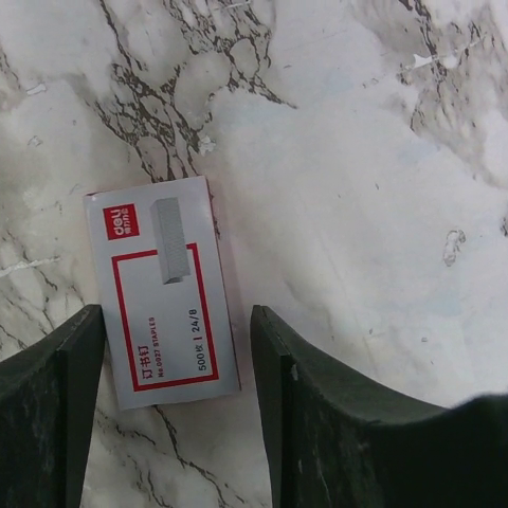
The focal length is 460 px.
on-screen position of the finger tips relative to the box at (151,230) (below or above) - below
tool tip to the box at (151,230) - 1.2 in
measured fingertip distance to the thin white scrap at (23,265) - 2.2 in
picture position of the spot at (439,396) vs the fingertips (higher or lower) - lower
